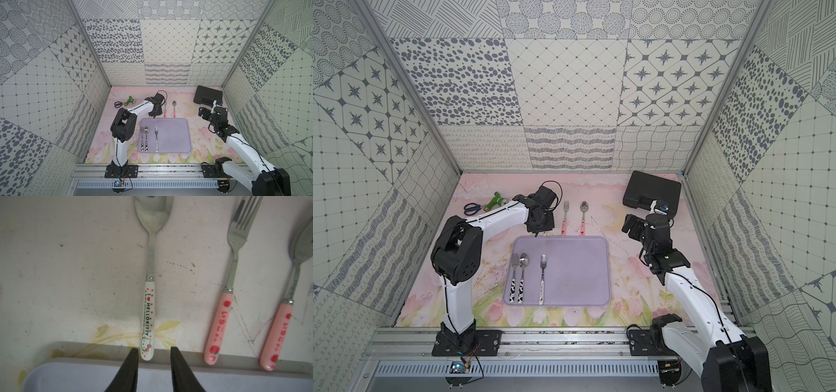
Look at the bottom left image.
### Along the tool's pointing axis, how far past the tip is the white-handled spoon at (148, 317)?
Roughly 2.8 centimetres.

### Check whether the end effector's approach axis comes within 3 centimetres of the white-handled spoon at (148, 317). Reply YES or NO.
YES.

